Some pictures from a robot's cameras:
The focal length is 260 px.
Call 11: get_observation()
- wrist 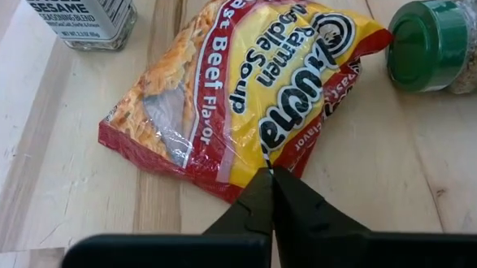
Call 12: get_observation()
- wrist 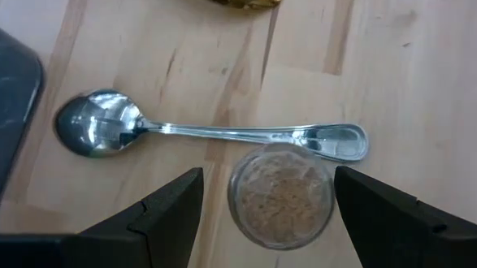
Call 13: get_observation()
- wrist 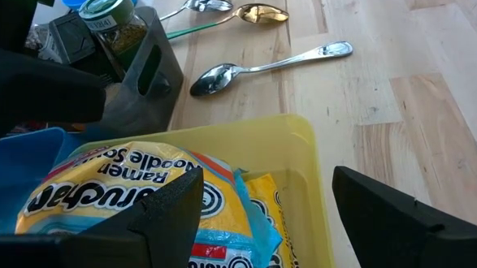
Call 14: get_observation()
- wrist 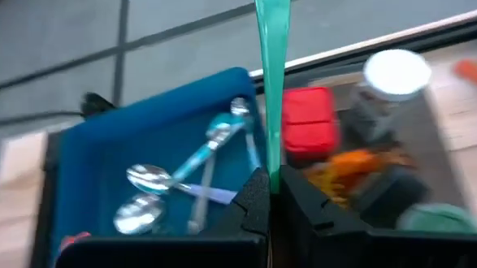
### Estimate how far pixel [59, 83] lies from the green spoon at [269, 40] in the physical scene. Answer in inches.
81.2 inches

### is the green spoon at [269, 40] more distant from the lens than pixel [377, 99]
No

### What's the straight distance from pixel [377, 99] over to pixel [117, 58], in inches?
71.3 inches

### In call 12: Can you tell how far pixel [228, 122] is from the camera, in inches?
5.9 inches

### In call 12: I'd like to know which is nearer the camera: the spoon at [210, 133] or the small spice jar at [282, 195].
The small spice jar

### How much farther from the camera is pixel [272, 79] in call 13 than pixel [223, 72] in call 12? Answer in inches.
4.9 inches

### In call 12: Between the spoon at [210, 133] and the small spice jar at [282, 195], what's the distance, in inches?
2.6 inches

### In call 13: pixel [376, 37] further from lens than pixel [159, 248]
Yes

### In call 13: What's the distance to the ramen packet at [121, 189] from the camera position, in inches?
5.3 inches

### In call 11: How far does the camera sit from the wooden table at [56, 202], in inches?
5.7 inches

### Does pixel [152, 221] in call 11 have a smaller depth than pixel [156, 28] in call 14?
Yes

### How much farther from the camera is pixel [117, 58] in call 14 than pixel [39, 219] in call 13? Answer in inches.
63.3 inches

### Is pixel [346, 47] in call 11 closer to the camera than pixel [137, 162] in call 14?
Yes

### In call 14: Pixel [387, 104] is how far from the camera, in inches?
8.7 inches

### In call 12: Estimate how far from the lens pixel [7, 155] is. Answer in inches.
5.9 inches

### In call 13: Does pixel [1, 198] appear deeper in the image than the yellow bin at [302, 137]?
Yes

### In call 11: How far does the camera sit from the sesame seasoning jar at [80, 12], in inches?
6.1 inches

